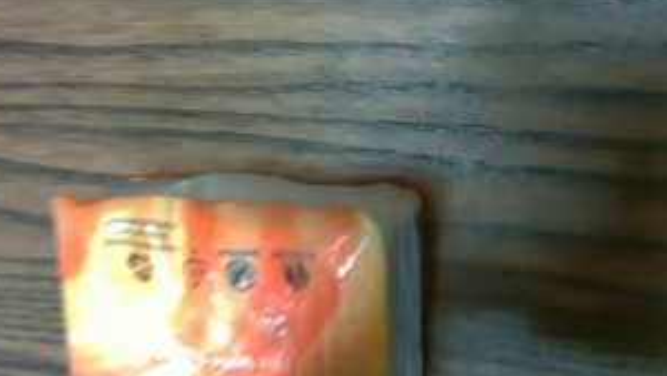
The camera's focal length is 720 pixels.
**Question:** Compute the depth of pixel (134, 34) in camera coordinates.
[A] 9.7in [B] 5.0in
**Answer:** [B] 5.0in

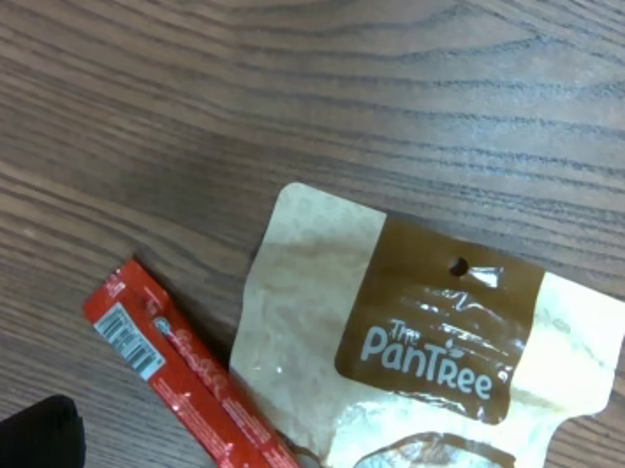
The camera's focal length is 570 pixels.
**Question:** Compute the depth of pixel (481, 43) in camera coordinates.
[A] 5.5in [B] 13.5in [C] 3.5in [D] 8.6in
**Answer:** [D] 8.6in

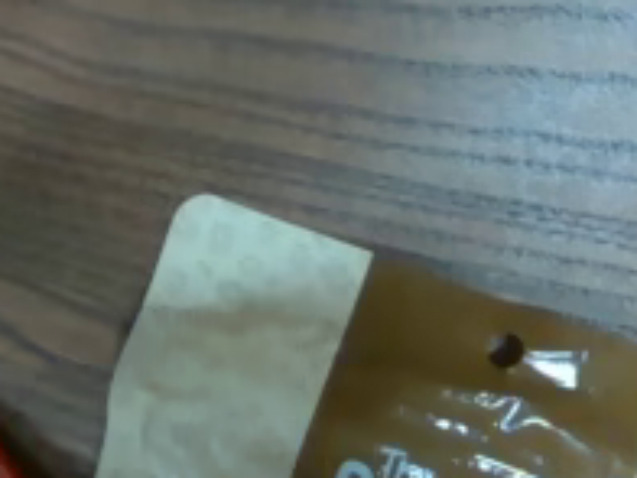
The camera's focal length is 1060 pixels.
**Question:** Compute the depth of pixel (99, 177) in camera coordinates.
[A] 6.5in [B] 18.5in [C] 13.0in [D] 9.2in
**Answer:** [D] 9.2in

